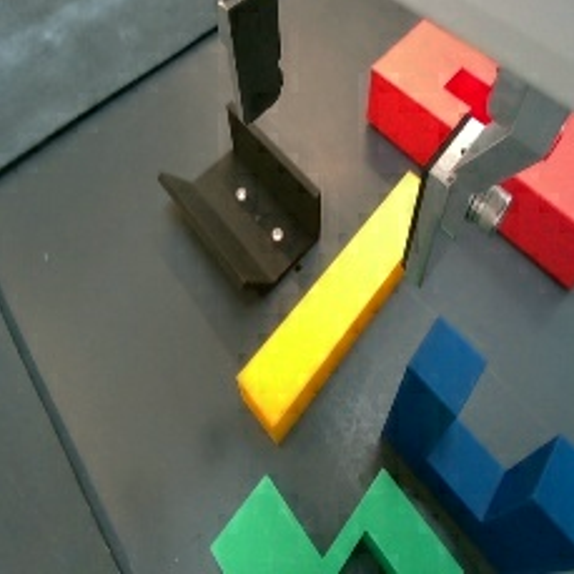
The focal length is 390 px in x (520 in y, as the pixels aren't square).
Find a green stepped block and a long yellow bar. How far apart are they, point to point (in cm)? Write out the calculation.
Green stepped block: at (264, 537), depth ~ 23.2 cm
Long yellow bar: at (287, 374), depth ~ 26.7 cm
Offset in the image plane ~ 6.6 cm
Depth offset = 26.7 - 23.2 = 3.5 cm
Total distance = sqrt(offset in the image plane**2 + depth offset**2) = sqrt(6.6**2 + 3.5**2) = 7.5 cm
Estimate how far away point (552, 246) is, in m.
0.326
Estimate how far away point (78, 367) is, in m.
0.309
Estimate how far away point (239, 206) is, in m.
0.370
